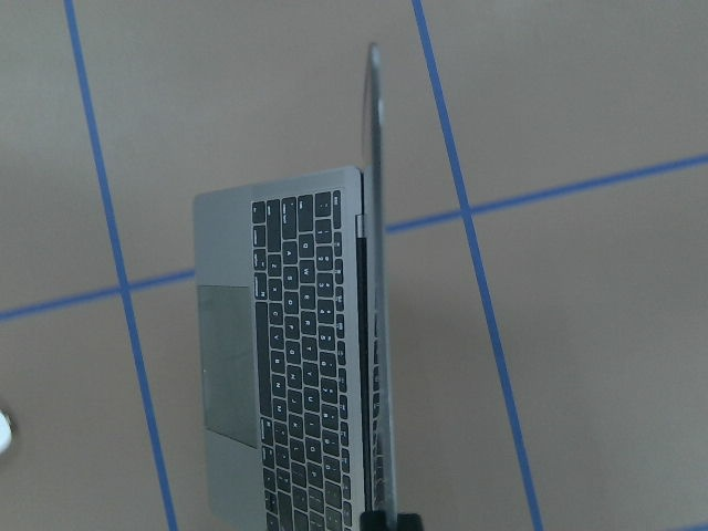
### What distance separates the point at [187, 497] from the camera?
~22.7 inches.

### What is the Euclidean distance between the point at [33, 387] and the point at [193, 17]?
~18.3 inches.

### Could you estimate how far the point at [193, 17] is from the camera?
~23.4 inches.

### Could you work out the distance between the point at [187, 497] and the point at [108, 499]?
~3.6 inches.

